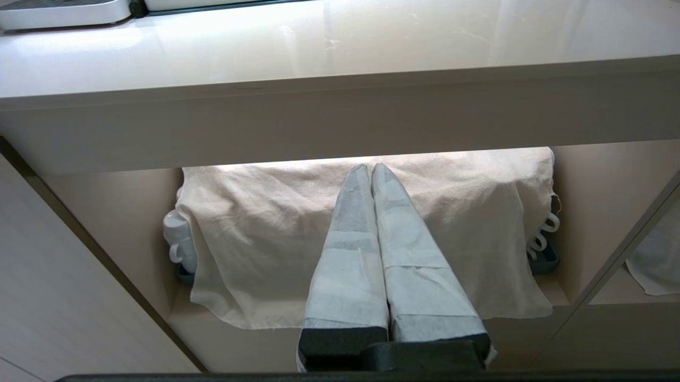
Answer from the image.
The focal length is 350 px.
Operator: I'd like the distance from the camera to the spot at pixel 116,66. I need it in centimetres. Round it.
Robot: 39 cm.
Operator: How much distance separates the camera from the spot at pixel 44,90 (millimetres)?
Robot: 348 mm.
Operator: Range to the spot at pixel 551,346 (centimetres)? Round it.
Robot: 79 cm.
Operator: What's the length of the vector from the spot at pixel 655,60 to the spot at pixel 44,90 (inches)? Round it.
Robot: 23 in.
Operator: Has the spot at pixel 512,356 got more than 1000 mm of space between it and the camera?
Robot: No.
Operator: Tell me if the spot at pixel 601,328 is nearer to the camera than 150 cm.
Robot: Yes.
